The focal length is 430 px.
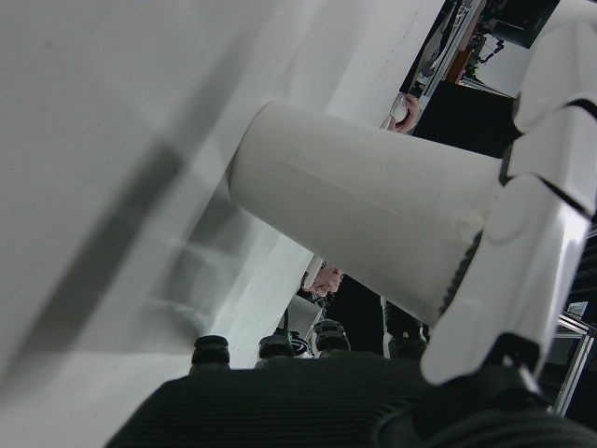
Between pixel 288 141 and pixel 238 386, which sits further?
pixel 288 141

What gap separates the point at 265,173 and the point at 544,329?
11.2 centimetres

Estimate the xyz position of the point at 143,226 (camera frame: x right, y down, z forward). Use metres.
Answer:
(-0.048, 0.000, 0.133)

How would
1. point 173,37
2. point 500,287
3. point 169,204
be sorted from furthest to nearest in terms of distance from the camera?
1. point 169,204
2. point 173,37
3. point 500,287

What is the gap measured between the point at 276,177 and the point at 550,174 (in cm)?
9.7

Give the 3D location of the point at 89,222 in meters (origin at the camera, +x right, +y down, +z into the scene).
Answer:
(-0.053, -0.001, 0.108)

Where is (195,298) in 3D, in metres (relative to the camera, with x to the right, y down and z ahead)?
(-0.049, 0.033, 0.203)

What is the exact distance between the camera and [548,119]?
9.9 cm

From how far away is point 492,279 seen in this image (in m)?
0.085

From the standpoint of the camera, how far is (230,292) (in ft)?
0.825

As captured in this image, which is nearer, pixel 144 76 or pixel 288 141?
pixel 144 76

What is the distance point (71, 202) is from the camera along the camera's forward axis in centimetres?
10.0

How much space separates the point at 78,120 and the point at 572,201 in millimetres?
104

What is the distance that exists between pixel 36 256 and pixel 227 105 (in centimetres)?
7.6

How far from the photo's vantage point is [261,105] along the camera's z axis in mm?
171

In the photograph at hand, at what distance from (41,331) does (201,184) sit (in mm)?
69

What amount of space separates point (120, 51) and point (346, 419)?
0.089 metres

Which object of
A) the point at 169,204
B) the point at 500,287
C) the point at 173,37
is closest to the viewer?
the point at 500,287

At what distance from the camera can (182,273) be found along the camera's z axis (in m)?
0.175

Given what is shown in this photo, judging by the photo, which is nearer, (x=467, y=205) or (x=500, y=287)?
(x=500, y=287)

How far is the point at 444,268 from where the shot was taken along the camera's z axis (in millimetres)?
129

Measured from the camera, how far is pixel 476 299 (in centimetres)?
8.5

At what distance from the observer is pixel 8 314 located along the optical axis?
0.321 ft
